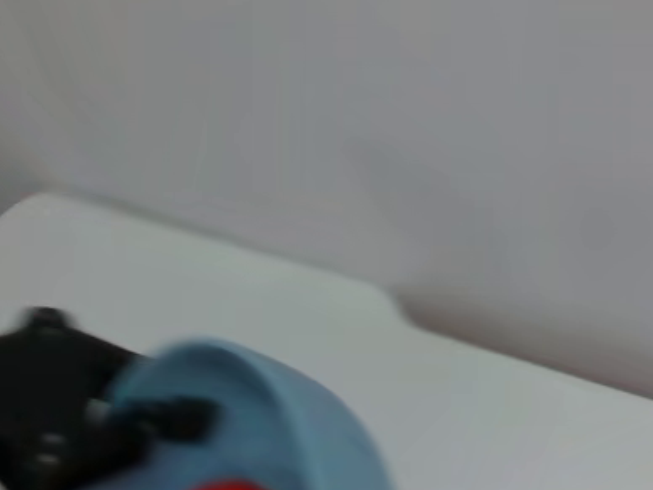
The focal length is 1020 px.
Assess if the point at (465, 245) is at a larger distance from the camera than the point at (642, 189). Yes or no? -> yes
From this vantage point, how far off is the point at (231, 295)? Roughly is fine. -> 0.69m
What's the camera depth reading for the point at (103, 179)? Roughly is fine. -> 0.78m
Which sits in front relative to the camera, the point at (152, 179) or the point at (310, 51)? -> the point at (310, 51)
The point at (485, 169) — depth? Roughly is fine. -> 0.54m
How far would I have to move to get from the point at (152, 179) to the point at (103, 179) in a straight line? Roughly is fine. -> 0.06m
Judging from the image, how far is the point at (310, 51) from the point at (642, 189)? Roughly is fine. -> 0.19m
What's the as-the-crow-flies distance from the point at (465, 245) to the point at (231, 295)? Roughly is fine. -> 0.18m
